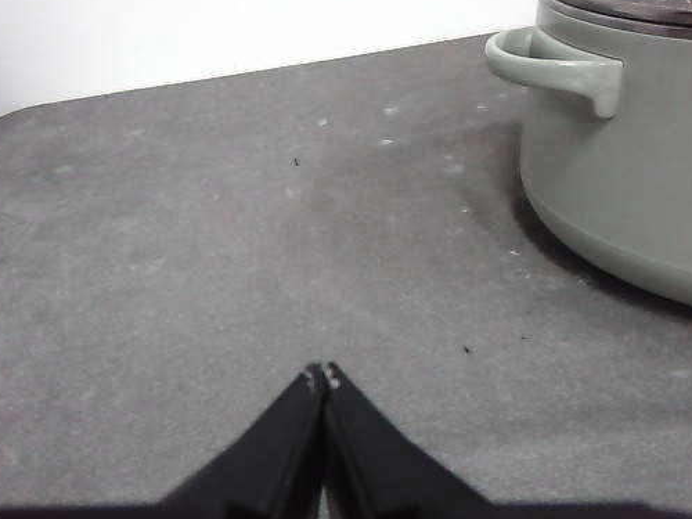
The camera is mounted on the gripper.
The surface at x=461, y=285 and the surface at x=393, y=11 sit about 50.2 cm from each other.
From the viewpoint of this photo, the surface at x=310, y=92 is 66.5 cm away.
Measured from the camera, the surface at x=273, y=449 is 9.2 cm away.
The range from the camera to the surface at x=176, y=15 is 71.2 cm.
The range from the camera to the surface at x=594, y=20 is 27.5 cm.
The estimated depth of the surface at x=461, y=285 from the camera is 35.1 cm.
